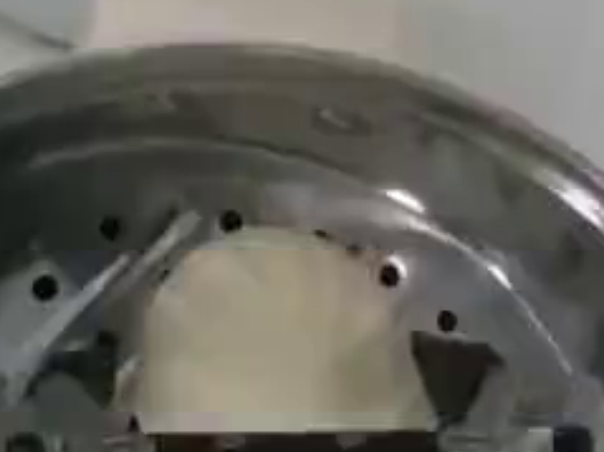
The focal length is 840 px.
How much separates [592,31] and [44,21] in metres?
0.297

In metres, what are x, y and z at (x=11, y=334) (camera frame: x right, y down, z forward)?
(-0.078, 0.029, 0.221)

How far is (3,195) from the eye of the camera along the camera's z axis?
8.79 inches

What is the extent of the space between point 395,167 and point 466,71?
0.762 feet

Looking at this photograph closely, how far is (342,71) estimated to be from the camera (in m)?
0.184

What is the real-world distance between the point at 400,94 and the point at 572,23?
0.317 meters

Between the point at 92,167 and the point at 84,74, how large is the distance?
68 mm

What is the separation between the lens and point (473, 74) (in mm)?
445

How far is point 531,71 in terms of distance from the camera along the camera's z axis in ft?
1.499

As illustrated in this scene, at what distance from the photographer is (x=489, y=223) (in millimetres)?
233

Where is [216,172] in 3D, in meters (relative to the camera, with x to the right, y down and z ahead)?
(-0.025, -0.015, 0.240)

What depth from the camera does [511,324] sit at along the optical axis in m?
0.251

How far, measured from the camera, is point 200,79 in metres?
0.176

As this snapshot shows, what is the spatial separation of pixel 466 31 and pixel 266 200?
24.7cm

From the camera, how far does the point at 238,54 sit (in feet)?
0.581

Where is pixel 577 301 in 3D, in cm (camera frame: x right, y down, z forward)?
(7.4, 2.0, 23.6)

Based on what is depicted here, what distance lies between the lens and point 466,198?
0.749 ft

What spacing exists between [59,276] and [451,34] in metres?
0.287
